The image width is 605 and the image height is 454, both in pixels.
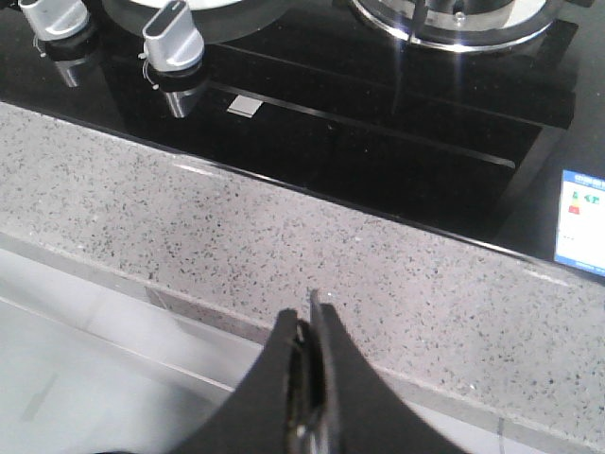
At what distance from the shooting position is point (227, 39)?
357 millimetres

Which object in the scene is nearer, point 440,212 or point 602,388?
point 602,388

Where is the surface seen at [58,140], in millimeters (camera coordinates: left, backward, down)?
(159, -310, -50)

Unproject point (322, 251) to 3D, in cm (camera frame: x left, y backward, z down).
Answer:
(-1.4, -27.0, 2.0)

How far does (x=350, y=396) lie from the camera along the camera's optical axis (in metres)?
0.072

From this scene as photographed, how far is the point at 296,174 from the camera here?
0.294m

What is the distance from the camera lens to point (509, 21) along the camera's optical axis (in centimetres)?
35.4

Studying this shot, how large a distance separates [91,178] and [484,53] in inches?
11.35

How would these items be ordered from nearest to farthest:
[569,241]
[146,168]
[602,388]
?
[602,388]
[569,241]
[146,168]

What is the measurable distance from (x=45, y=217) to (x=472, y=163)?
264 millimetres

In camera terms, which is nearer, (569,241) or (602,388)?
(602,388)

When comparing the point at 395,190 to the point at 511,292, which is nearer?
the point at 511,292

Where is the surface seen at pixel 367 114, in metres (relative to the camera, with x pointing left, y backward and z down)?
(-0.046, -0.318, -0.069)

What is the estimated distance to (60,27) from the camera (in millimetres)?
340

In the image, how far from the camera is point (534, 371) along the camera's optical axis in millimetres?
236

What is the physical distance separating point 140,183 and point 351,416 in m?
0.254

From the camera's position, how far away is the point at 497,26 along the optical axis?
35.1 cm

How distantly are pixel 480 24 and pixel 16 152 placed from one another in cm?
33.9

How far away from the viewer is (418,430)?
6.4 cm

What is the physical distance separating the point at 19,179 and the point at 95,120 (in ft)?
0.197

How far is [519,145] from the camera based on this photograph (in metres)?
0.304

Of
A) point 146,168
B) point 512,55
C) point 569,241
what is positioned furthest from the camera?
point 512,55

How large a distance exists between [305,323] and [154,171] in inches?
8.60
